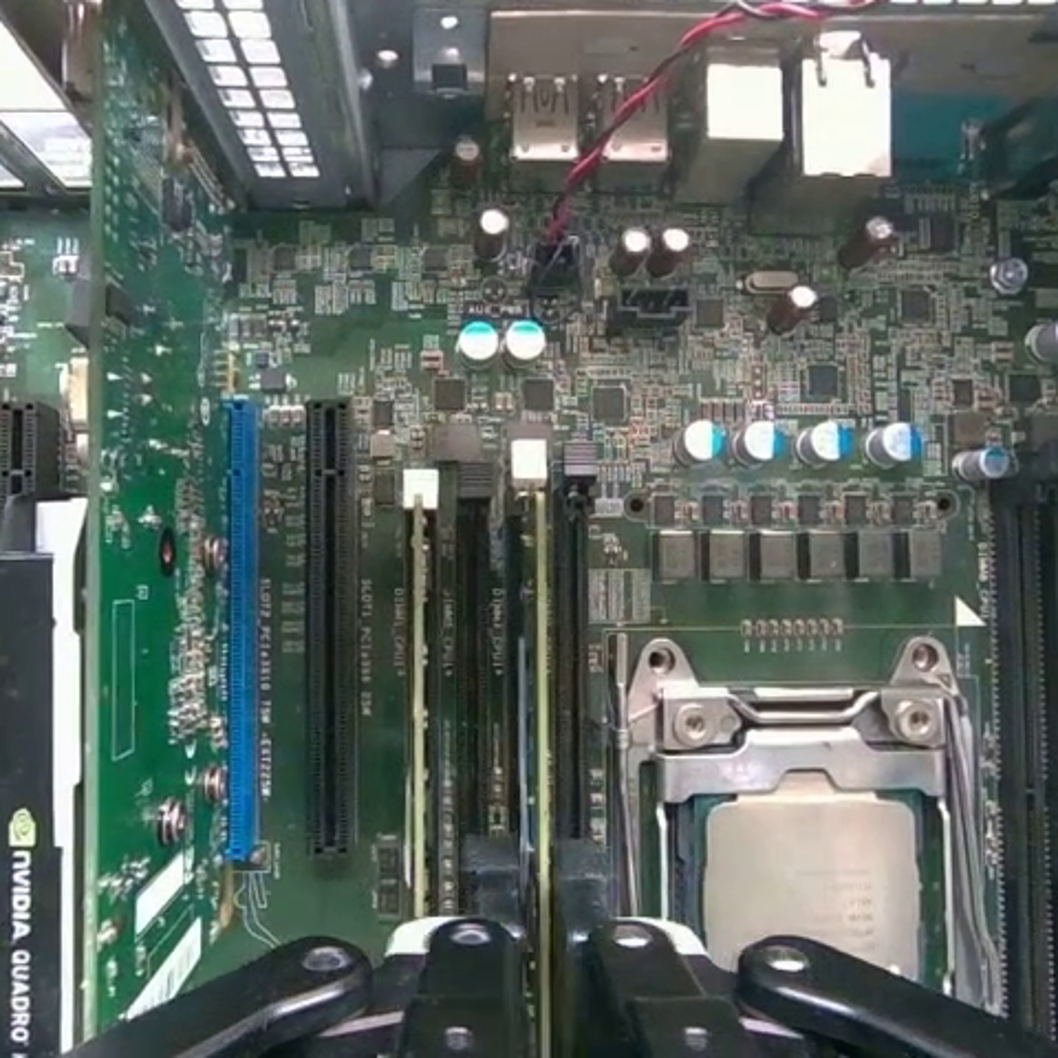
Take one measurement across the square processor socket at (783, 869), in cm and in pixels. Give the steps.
Actual size ≈ 4.4 cm
Opposite edges: (704, 866), (920, 876)
Apparent size = √((920 − 704)² + (876 − 866)²) = 216 px
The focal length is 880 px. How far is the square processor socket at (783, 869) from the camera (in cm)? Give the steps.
Distance = focal length × actual size / apparent size = 880 × 4.4 / 216 = 17.9 cm
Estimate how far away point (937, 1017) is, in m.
0.087
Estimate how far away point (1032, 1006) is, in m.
0.179
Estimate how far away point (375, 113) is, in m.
0.168
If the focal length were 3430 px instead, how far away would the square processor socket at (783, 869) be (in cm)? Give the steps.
Distance = focal length × actual size / apparent size = 3430 × 4.4 / 216 = 69.9 cm
